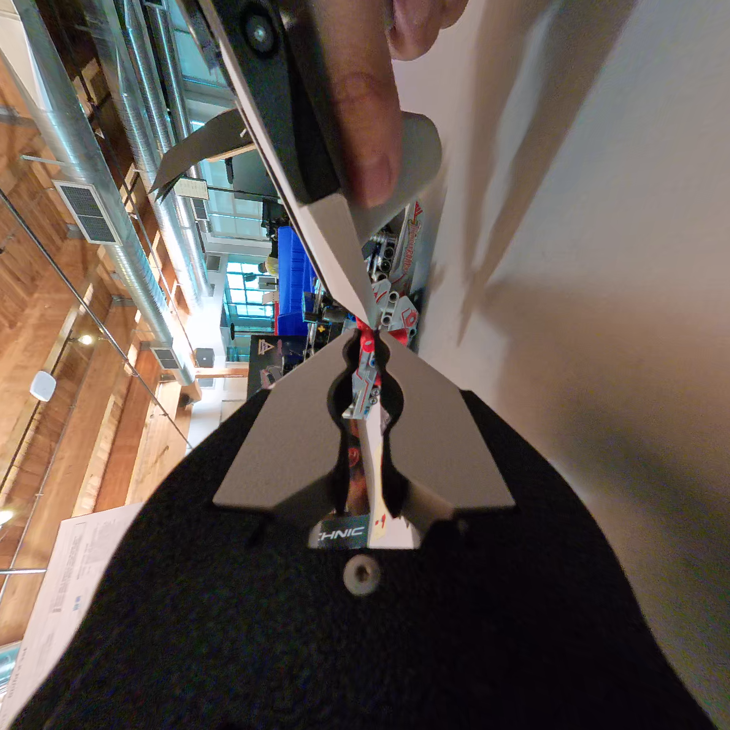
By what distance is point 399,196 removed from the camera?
0.113 metres

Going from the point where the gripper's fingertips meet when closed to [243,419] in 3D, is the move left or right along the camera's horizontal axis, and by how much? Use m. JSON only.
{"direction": "left", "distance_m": 0.034}

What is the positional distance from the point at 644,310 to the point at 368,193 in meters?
0.088

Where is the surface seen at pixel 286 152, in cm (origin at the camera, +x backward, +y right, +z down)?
(-8.3, -2.1, -5.8)

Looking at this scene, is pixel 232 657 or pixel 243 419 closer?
pixel 232 657

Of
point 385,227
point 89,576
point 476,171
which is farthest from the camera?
point 89,576

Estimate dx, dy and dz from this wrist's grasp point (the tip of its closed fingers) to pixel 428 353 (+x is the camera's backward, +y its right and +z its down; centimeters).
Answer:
(-5.5, 4.3, 0.6)

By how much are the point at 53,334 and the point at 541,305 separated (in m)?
4.556

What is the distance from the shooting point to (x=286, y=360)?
42.2cm

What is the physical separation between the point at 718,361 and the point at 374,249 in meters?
0.167

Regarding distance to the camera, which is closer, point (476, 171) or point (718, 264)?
point (718, 264)

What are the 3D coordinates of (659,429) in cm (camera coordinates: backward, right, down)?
(-8.0, 7.7, 1.7)

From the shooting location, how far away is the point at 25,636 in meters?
0.466

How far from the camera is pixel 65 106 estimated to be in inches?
103.28

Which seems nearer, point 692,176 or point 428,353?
point 692,176

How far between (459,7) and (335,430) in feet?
0.491

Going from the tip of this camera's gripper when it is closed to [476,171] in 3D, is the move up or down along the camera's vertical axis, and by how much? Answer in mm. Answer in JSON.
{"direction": "up", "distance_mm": 84}

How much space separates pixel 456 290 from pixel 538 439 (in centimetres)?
9.2

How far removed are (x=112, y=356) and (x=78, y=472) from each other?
1661 millimetres

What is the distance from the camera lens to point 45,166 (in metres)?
3.213

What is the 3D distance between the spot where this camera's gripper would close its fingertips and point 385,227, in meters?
0.086

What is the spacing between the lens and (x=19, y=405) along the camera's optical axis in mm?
2787

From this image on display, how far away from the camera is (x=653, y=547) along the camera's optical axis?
0.266ft

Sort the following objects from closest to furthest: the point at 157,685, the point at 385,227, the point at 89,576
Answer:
1. the point at 157,685
2. the point at 385,227
3. the point at 89,576

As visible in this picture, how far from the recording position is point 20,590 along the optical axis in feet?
9.955

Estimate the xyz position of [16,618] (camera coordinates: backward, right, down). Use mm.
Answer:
(-2940, -3348, 2436)

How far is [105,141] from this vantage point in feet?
13.183
